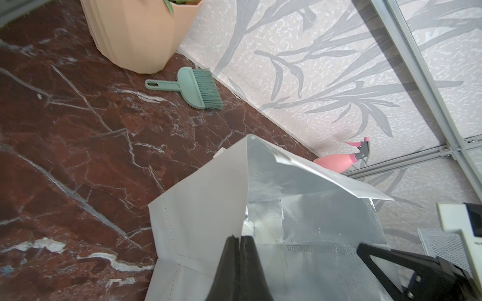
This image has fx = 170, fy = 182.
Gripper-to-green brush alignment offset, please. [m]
Left: 0.123 meters, up: 0.029 meters.
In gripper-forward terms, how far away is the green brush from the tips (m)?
About 0.425 meters.
